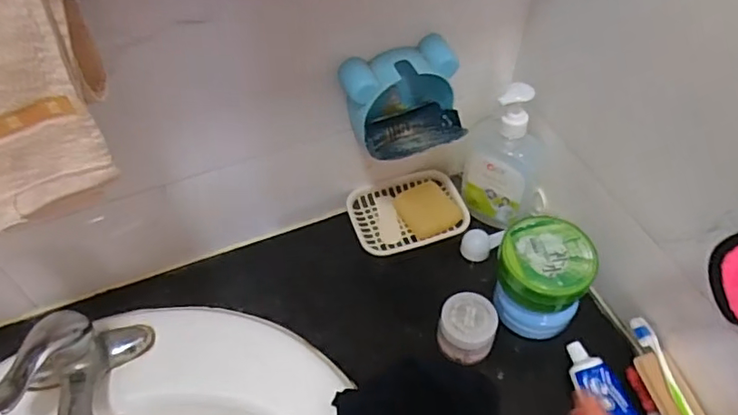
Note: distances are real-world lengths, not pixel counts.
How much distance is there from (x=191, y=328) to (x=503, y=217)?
1.265ft

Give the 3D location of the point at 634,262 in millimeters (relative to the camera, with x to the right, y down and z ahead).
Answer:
(272, 56, 591)

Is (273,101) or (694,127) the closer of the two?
(694,127)

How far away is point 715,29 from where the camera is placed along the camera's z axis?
42.1cm

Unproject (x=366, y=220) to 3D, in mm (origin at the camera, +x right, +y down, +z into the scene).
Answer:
(-3, 16, 705)

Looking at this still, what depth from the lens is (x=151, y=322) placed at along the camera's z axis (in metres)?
0.622

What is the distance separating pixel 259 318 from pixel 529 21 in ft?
1.449

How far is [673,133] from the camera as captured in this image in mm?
493

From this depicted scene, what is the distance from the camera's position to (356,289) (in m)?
0.677

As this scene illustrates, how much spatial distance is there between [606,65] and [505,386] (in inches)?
16.37

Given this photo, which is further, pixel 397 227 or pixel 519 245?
pixel 397 227

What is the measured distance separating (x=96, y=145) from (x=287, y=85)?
1.040ft

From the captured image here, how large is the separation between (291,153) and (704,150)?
431 millimetres

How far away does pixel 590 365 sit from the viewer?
1.911 feet

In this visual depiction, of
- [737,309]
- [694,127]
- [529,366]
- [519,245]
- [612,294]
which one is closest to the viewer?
[737,309]

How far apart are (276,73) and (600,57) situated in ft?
1.121

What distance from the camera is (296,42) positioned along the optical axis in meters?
0.651

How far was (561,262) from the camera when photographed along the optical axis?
56.8cm

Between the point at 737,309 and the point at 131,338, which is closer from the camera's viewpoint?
the point at 737,309

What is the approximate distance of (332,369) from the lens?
1.981ft

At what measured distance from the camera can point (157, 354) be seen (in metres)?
0.613

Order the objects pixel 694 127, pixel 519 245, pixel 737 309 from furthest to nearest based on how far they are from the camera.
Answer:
1. pixel 519 245
2. pixel 694 127
3. pixel 737 309

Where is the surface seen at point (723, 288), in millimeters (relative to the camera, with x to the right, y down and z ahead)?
(246, 56, 399)
